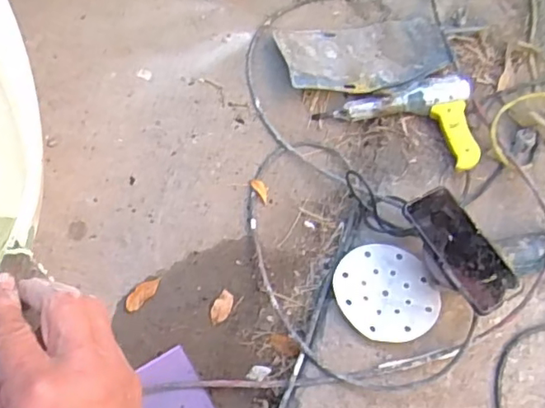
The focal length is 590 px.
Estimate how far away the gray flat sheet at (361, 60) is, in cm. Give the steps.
Edges: (285, 63), (446, 49)
Real size ≈ 27.6 cm
Size in the image = √((446 − 285)² + (63 − 49)²) = 162 px
Distance from the camera = focal length × real size / size in the image = 590 × 27.6 / 162 = 100.5 cm
